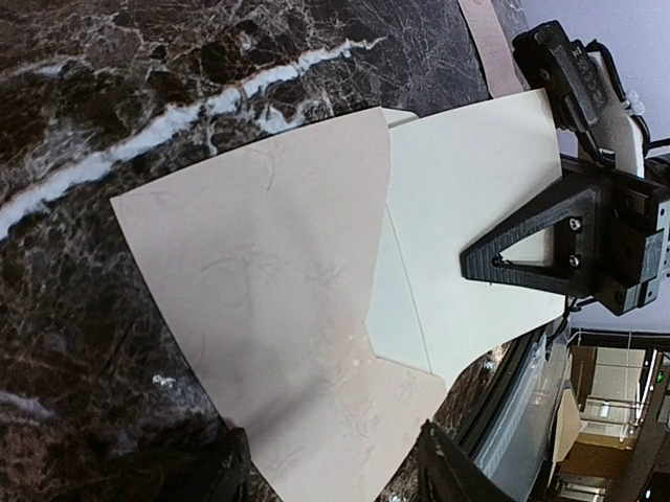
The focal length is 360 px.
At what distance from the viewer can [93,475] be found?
0.06 meters

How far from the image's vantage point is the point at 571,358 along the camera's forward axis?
2.323ft

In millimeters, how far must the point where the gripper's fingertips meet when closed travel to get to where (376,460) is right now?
68

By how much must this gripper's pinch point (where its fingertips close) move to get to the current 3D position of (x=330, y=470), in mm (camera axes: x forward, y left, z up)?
(29, 1, -30)

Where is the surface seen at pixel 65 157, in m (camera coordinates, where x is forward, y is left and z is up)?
(0.062, 0.057, 0.021)

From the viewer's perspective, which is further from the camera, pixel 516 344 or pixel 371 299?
pixel 516 344

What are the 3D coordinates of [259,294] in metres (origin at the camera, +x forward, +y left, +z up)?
(0.101, 0.019, -0.012)

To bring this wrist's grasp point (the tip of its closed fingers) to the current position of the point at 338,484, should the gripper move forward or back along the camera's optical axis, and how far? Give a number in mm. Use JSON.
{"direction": "forward", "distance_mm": 33}

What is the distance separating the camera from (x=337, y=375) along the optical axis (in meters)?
0.12

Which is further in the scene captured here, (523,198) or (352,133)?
(523,198)

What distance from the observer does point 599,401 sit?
14.230ft

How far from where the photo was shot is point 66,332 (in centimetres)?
6.3

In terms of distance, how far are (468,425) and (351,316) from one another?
168 mm

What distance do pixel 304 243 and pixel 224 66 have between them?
0.194ft

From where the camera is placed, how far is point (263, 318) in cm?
10.2

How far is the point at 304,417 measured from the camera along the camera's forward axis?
11.2 cm

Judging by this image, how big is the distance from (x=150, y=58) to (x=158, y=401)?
8.7cm

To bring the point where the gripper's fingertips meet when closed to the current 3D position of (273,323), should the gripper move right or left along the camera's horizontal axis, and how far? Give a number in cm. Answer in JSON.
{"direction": "left", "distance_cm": 1.8}

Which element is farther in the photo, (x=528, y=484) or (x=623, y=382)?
(x=623, y=382)

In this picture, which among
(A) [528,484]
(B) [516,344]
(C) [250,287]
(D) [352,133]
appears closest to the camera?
(C) [250,287]

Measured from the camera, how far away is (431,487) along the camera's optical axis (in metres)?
0.08

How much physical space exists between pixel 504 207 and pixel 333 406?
123 millimetres

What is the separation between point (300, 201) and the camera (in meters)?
0.11

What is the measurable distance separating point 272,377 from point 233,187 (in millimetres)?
57

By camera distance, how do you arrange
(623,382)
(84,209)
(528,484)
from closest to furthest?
(84,209)
(528,484)
(623,382)

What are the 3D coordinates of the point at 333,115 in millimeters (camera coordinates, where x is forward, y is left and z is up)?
(122, -3, 49)

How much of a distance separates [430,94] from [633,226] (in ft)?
0.42
